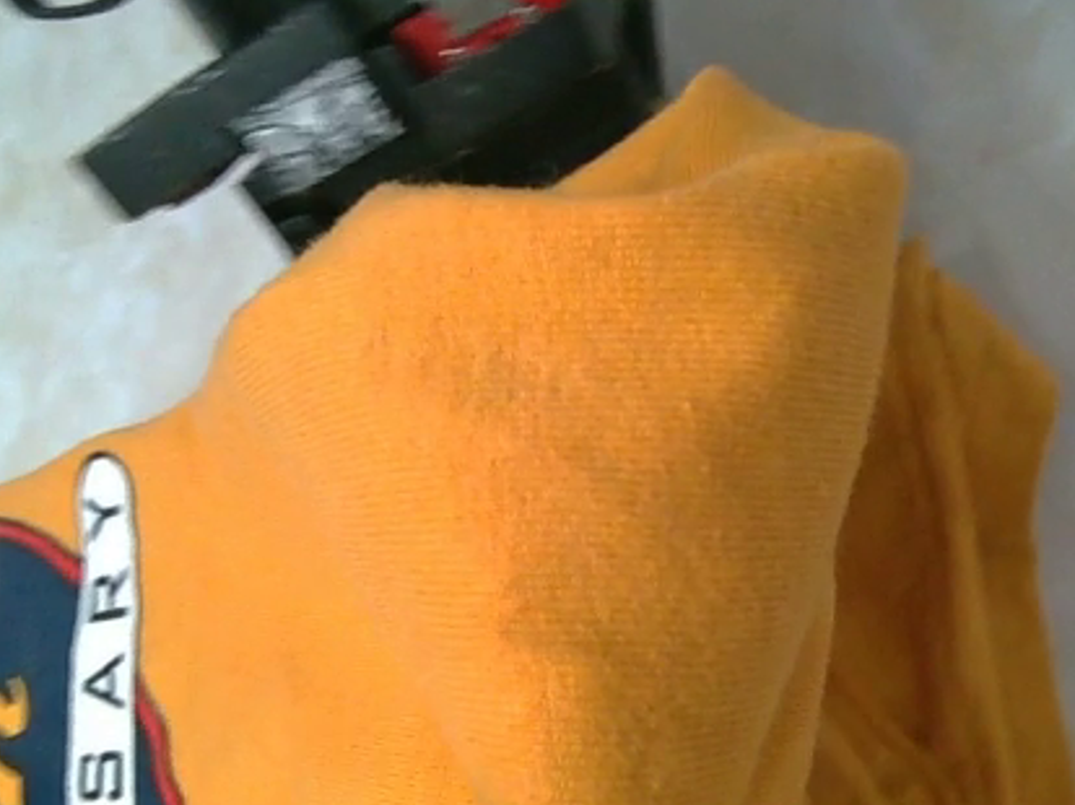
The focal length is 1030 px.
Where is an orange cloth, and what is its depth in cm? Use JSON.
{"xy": [494, 512], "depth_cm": 6.5}
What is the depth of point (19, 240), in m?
0.257
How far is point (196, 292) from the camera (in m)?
0.242
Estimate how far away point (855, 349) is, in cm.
7.2
